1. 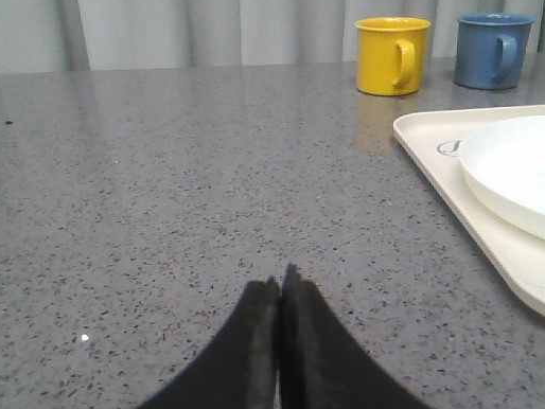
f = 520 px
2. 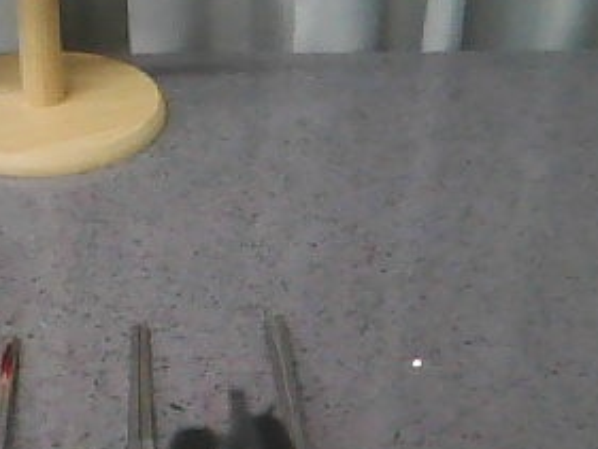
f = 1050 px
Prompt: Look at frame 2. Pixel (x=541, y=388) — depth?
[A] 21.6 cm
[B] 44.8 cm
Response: [B]

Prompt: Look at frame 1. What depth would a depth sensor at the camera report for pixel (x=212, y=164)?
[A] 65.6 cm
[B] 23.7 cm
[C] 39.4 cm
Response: [C]

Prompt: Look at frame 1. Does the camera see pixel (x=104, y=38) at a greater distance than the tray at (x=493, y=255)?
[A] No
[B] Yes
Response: [B]

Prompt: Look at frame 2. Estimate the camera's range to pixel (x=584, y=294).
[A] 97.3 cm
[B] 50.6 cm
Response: [B]

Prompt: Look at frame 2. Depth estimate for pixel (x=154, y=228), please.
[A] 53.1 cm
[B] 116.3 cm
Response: [A]

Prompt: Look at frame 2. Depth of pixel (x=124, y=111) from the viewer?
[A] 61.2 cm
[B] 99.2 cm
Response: [A]

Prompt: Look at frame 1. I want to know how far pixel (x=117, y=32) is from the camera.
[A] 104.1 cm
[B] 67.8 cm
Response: [B]

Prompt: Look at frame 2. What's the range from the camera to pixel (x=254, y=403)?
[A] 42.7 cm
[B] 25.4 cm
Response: [A]

